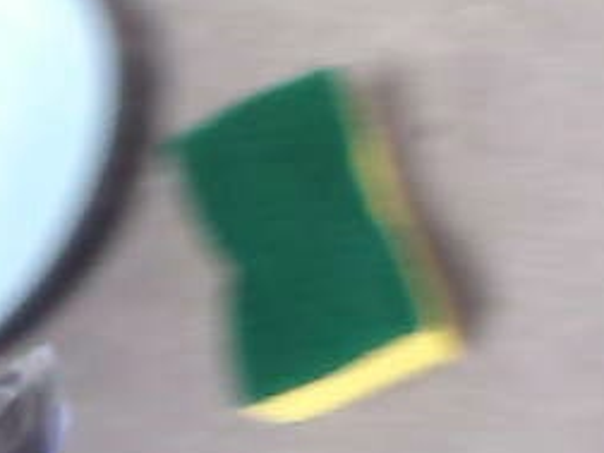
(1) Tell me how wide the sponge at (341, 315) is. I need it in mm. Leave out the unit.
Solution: 66
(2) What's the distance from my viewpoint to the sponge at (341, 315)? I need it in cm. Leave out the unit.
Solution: 32.3
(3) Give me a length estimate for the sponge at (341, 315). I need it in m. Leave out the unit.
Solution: 0.105
